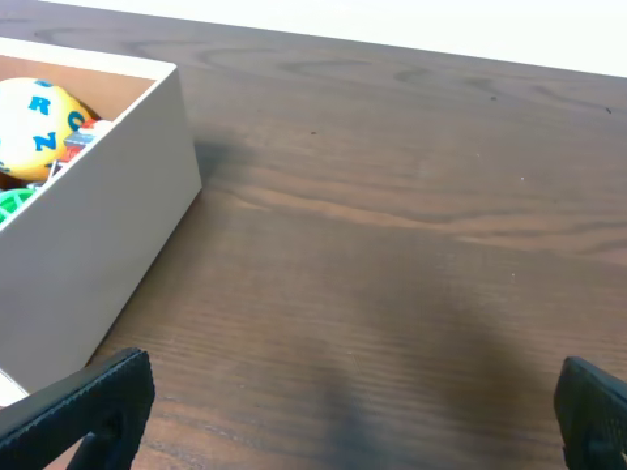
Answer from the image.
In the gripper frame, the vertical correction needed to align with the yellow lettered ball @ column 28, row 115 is 31 mm up.
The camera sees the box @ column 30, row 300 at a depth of 184 mm.
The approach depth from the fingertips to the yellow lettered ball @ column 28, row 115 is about 187 mm.
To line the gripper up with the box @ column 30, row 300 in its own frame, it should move 140 mm left and 33 mm down.
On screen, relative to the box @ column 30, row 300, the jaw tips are lower.
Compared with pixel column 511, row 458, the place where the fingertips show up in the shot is higher.
